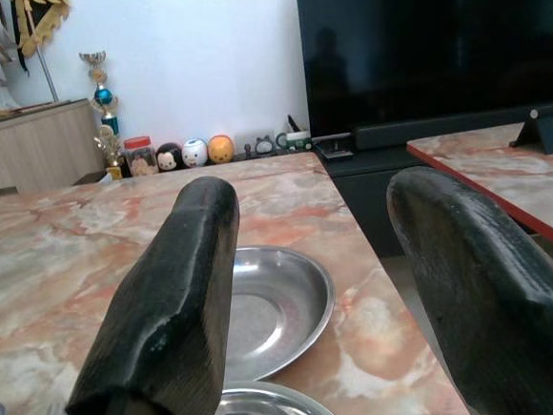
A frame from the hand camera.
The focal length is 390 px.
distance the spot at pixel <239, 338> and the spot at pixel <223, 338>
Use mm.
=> 275 millimeters
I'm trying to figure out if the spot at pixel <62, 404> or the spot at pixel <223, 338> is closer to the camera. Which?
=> The spot at pixel <223, 338>
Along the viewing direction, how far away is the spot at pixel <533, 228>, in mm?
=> 461 millimeters
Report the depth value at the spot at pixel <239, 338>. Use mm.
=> 334 millimeters
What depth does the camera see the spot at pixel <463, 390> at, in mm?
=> 74 millimeters
